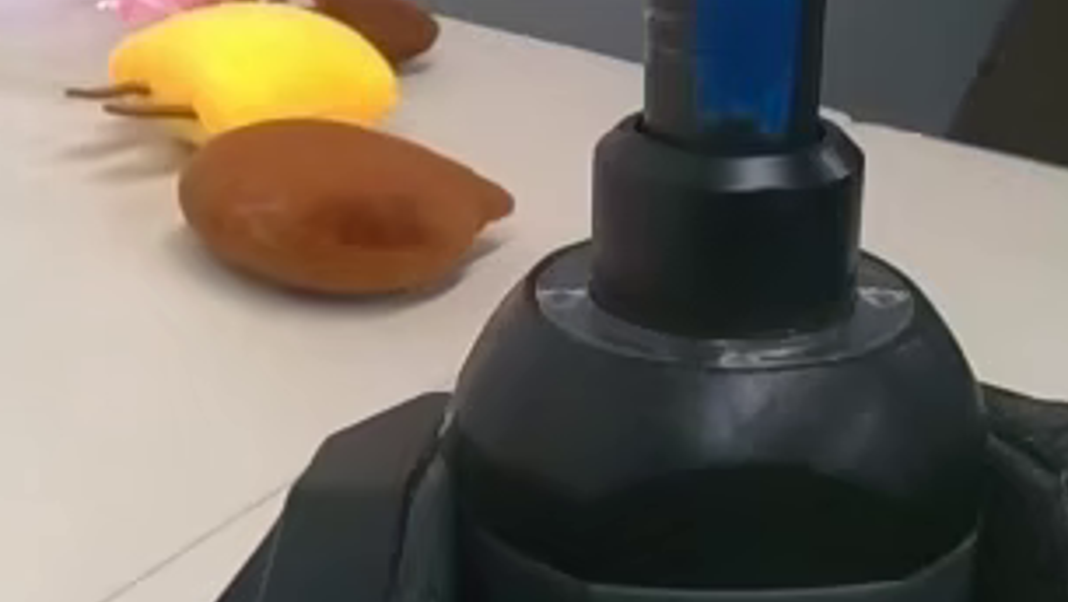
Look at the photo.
Q: Looking at this picture, how long is the brown soft toy near (309, 204)?
1. 5 cm 2. 18 cm 3. 10 cm
A: 3
Q: How far into the scene is the brown soft toy near (309, 204), counting from the camera?
1. 149 cm 2. 43 cm 3. 23 cm 4. 80 cm
A: 2
